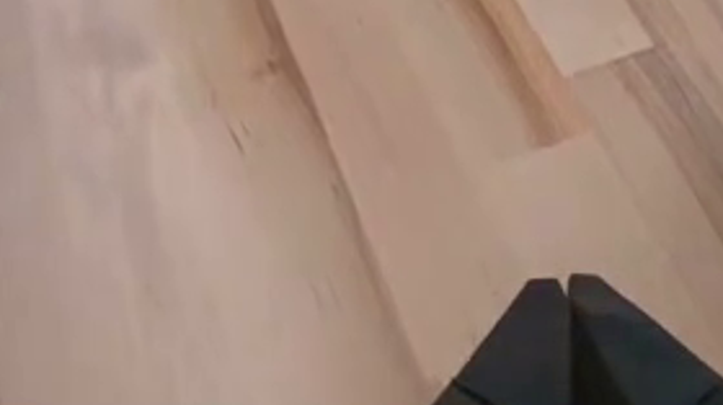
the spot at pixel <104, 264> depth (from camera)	11.9 in
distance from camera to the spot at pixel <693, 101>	12.0 in
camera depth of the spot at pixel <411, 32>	13.3 in
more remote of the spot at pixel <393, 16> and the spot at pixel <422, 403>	the spot at pixel <393, 16>
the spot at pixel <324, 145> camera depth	12.4 in
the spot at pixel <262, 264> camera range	11.6 in
